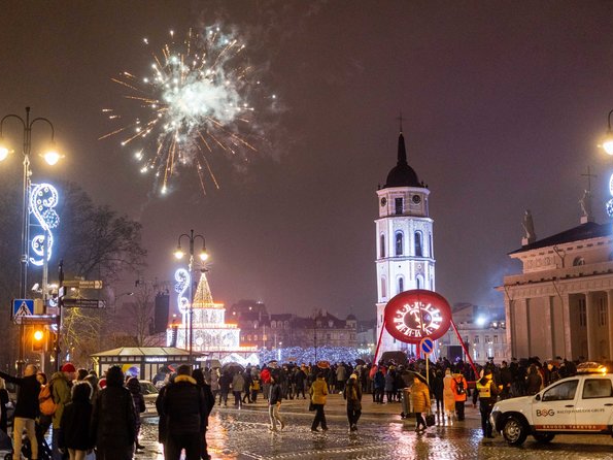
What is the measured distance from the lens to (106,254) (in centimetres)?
5205

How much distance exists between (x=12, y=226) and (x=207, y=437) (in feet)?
94.2

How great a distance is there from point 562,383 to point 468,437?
3.04 m

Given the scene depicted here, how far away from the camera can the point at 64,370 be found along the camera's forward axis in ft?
49.6

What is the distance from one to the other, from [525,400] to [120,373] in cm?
1136

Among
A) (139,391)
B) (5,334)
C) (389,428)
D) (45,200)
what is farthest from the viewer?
(5,334)

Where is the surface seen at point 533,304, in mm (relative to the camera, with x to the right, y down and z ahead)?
(18559, 6117, 72608)

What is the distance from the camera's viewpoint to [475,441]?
1989 centimetres

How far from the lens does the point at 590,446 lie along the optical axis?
61.5 ft

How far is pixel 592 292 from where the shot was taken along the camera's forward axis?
2594 inches

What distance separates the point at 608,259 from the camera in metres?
68.8

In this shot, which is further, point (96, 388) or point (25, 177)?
point (25, 177)

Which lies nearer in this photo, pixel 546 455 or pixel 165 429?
pixel 165 429

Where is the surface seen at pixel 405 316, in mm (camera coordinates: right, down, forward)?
(3414, 2970, 30560)

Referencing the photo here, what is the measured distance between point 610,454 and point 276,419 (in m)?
10.1

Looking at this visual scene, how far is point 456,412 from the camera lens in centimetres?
2693

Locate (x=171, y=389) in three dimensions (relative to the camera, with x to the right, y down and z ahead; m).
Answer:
(-1.71, 2.02, 11.18)

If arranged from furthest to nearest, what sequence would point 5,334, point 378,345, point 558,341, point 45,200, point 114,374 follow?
point 558,341, point 5,334, point 378,345, point 45,200, point 114,374

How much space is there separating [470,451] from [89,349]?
1471 inches

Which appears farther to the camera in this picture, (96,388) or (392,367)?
(392,367)

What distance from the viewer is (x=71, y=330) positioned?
157 feet

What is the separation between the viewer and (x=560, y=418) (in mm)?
18645

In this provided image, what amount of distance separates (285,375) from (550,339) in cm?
3296
